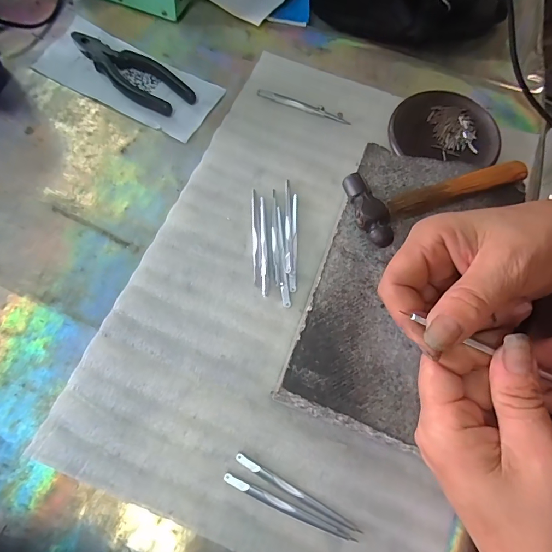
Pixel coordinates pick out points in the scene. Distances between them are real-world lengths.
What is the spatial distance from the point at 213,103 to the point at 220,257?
0.188 meters

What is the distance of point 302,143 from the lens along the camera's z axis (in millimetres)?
400

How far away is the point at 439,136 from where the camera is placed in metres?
0.405

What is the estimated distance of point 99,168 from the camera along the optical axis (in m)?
0.387

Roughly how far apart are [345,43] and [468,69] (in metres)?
0.156

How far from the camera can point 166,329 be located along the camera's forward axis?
0.327 metres

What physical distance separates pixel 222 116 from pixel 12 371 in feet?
1.054

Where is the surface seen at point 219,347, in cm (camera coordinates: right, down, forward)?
(-4.9, 6.2, 32.4)

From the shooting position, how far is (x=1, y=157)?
1.266 ft

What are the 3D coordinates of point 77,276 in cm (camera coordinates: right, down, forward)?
(-18.3, 0.1, 34.4)

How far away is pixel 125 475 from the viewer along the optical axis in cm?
28.8

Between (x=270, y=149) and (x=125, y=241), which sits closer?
(x=125, y=241)

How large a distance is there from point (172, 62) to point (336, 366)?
398mm

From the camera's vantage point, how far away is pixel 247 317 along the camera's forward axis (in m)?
0.333

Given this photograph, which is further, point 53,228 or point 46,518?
point 53,228

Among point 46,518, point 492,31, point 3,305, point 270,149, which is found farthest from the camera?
point 492,31

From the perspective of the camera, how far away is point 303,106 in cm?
41.6

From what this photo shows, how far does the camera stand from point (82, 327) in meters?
0.328

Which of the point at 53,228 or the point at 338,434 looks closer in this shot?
the point at 338,434

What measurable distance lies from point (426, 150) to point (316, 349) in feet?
0.867

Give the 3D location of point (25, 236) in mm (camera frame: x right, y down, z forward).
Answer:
(-241, -38, 358)

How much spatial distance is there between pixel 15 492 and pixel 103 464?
0.067 m

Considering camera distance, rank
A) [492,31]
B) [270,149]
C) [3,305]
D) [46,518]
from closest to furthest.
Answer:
[46,518]
[3,305]
[270,149]
[492,31]
